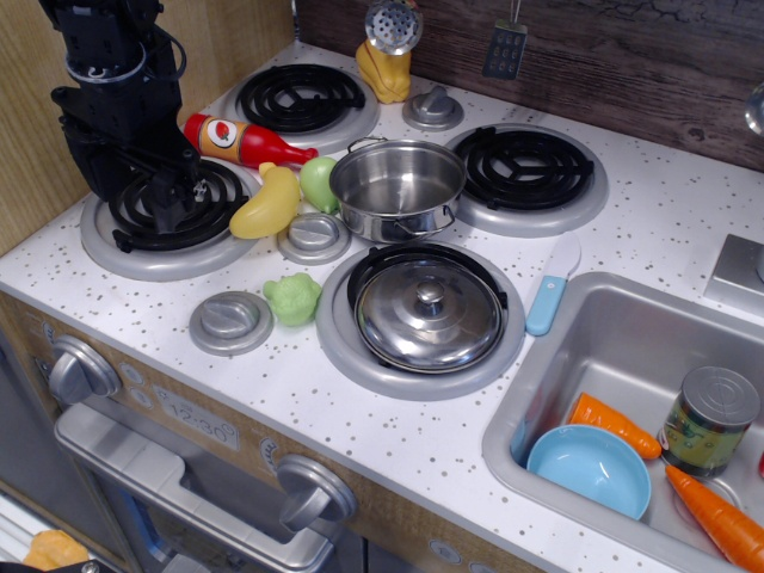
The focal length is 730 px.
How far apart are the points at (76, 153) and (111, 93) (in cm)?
7.4
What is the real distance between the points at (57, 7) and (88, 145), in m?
0.101
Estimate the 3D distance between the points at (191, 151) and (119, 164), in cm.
8.8
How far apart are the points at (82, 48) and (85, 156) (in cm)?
8.9
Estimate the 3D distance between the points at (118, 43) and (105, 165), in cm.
11.4
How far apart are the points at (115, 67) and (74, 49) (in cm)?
2.0
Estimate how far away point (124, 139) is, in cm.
39.7
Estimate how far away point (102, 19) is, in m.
0.343
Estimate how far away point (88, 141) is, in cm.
42.8
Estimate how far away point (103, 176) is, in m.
0.453
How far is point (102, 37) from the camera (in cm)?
35.1
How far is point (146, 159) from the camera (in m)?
0.418
